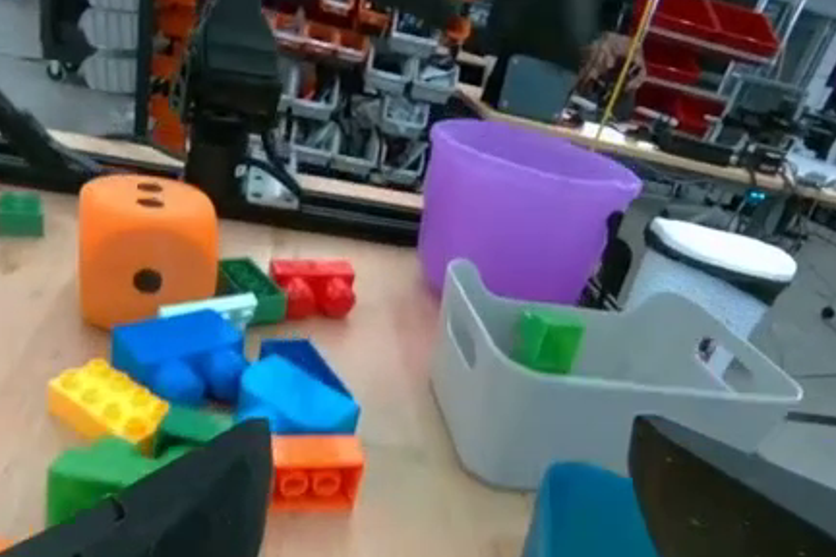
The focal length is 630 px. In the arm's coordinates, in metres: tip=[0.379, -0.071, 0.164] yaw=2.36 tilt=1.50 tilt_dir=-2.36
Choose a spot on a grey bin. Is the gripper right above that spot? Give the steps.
Grey bin: at (602, 389)
Where the gripper would land: below the image
Gap right in the image: about 0.113 m
Gap up in the image: about 0.181 m
Image right, in the arm's axes = (cos(yaw), sin(yaw)) = (cos(2.36), sin(2.36)) = (-0.710, 0.704)
Image up, in the arm's axes = (-sin(yaw), cos(yaw)) = (-0.704, -0.710)
Move = gap right * image right + gap up * image up = 0.113 * (-0.710, 0.704) + 0.181 * (-0.704, -0.710) = (-0.208, -0.049) m
Goal = tip + move = (0.379, -0.071) + (-0.208, -0.049) = (0.171, -0.120) m
Length of the move = sqrt((-0.208)^2 + (-0.049)^2) = 0.214 m
Lined up (within 0.02 m)? 0.214 >= 0.02, so no
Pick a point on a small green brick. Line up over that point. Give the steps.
Small green brick: at (548, 339)
Where the gripper would land: below the image
Gap right in the image: about 0.112 m
Gap up in the image: about 0.275 m
Image right, in the arm's axes = (cos(yaw), sin(yaw)) = (cos(2.36), sin(2.36)) = (-0.710, 0.704)
Image up, in the arm's axes = (-sin(yaw), cos(yaw)) = (-0.704, -0.710)
Move = gap right * image right + gap up * image up = 0.112 * (-0.710, 0.704) + 0.275 * (-0.704, -0.710) = (-0.273, -0.116) m
Goal = tip + move = (0.379, -0.071) + (-0.273, -0.116) = (0.106, -0.187) m
Length of the move = sqrt((-0.273)^2 + (-0.116)^2) = 0.297 m
Already lined up (within 0.02 m)? 0.297 >= 0.02, so no
